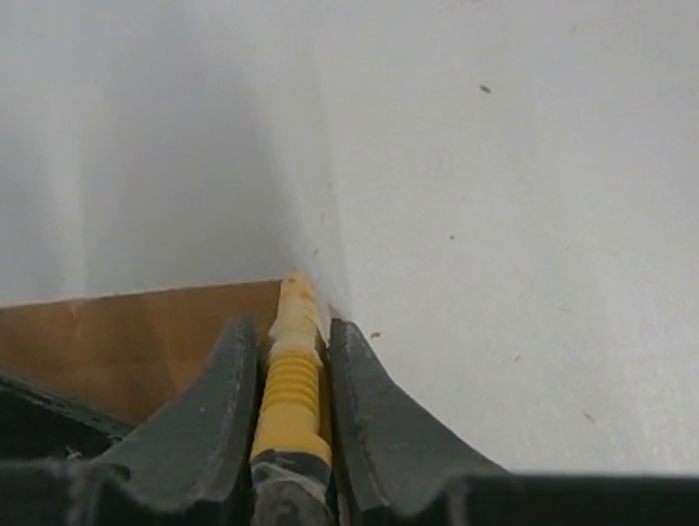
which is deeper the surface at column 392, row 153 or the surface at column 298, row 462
It's the surface at column 392, row 153.
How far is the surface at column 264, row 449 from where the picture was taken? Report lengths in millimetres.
86 mm.
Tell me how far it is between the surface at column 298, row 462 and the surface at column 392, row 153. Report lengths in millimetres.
Around 249 mm.
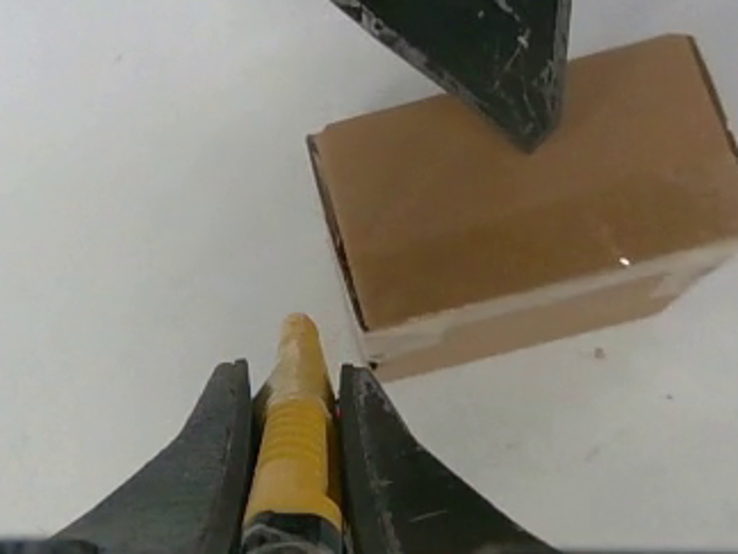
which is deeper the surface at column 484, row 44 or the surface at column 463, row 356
It's the surface at column 463, row 356.
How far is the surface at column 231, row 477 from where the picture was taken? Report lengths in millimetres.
94 mm.
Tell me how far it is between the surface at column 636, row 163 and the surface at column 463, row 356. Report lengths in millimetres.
Around 98 mm.
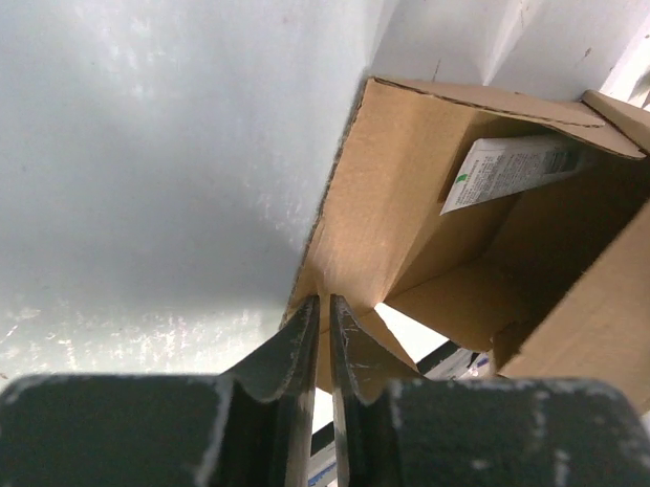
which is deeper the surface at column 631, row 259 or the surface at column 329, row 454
It's the surface at column 329, row 454.
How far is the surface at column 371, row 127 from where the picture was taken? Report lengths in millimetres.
111 mm.
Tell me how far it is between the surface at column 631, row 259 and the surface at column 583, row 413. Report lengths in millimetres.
Around 110 mm.
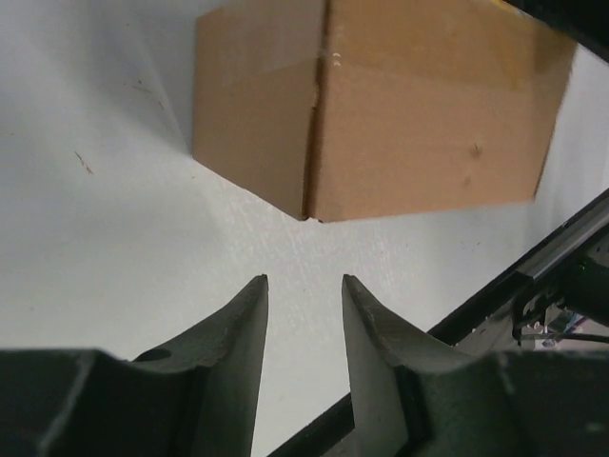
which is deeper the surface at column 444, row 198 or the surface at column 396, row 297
It's the surface at column 396, row 297.
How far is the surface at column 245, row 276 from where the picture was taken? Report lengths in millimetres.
212 mm.
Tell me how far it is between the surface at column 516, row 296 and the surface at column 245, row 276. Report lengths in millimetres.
Around 320 mm.
